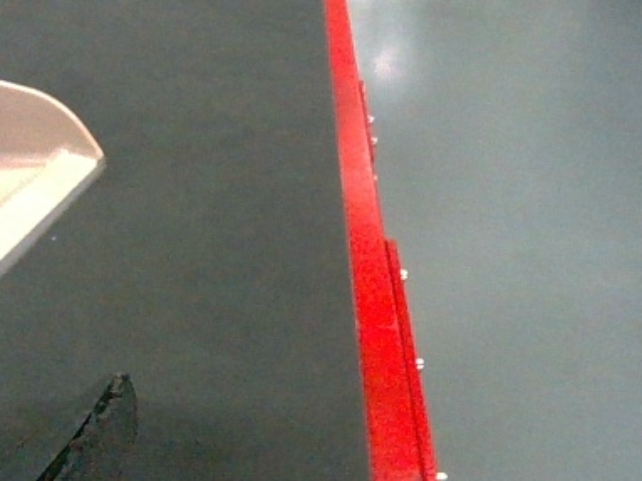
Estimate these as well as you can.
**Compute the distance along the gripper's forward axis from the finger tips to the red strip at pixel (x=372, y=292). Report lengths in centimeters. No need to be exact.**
Approximately 32 centimeters

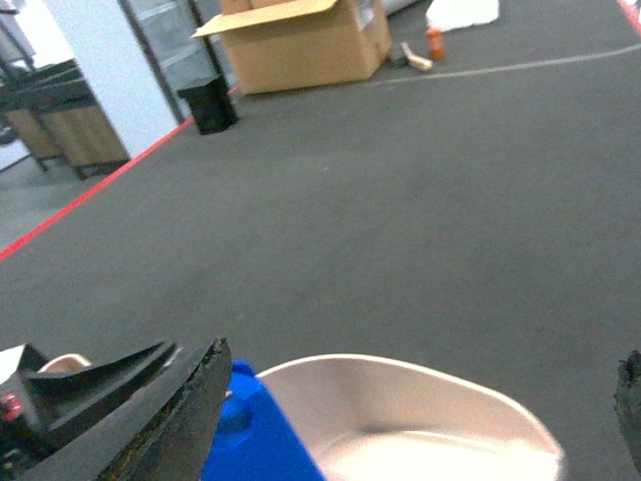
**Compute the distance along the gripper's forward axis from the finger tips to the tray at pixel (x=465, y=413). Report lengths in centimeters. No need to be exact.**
Approximately 9 centimeters

